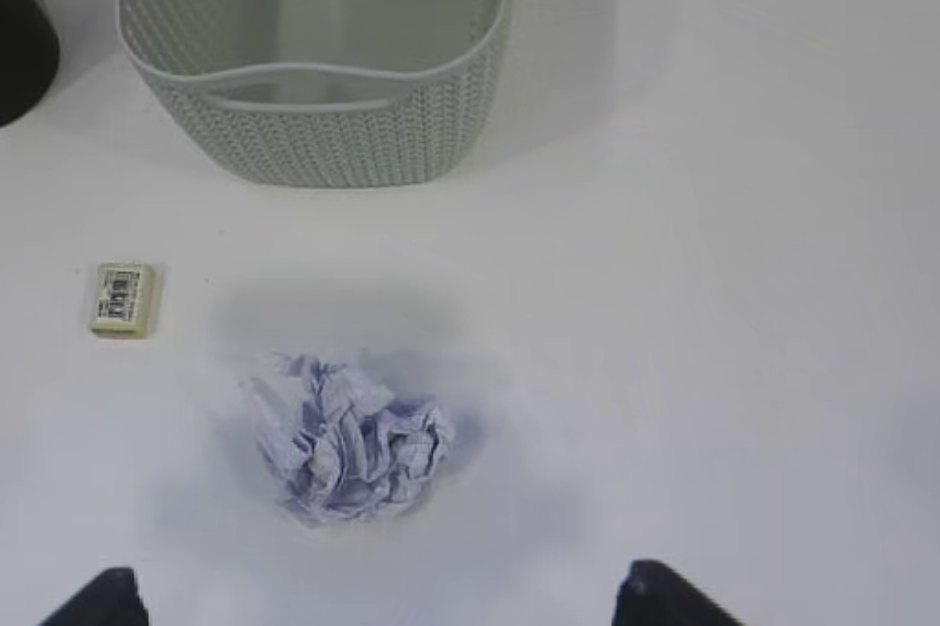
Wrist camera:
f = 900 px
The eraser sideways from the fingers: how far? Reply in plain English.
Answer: Best guess: 10.5 centimeters left.
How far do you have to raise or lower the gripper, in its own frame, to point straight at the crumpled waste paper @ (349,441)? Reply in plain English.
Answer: In gripper coordinates, the vertical correction needed to align with the crumpled waste paper @ (349,441) is 7.6 centimeters down.
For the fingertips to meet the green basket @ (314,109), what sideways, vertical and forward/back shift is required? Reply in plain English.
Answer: Move 1.7 centimeters left, 3.4 centimeters up and 25.1 centimeters forward.
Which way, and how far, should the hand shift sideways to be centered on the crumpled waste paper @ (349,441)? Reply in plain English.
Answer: From here, 0.5 centimeters left.
